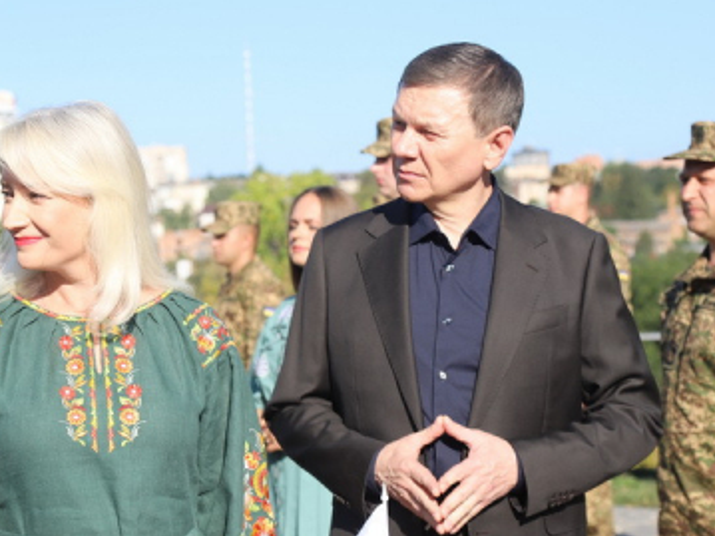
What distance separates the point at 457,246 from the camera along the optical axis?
132 inches

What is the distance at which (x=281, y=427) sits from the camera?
335cm

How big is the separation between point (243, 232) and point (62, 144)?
260 inches

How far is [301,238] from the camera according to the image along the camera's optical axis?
6086mm

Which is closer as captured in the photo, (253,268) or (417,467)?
(417,467)

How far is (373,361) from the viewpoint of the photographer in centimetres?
323

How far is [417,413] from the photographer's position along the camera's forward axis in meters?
3.16

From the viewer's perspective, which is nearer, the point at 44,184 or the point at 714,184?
the point at 44,184

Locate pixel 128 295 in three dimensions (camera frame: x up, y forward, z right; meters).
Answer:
(-0.06, 2.97, -0.51)

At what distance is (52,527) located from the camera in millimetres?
2791

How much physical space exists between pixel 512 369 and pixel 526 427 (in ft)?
0.47

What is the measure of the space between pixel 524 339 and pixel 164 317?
2.76 feet

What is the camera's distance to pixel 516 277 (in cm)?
324

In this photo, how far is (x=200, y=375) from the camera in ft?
9.82

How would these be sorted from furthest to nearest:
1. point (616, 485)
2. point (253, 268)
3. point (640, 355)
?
1. point (616, 485)
2. point (253, 268)
3. point (640, 355)

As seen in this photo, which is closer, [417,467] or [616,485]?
[417,467]

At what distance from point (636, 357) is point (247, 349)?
5666mm

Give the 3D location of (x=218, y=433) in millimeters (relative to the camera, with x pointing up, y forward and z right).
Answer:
(-373, 3024, -314)

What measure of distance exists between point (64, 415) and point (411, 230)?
1.03 metres

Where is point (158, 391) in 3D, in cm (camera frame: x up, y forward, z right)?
(-27, 292, -43)

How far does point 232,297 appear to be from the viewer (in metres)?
9.04

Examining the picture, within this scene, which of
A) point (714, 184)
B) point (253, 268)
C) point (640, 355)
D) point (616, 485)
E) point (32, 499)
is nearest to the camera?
point (32, 499)

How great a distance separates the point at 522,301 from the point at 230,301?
5999mm
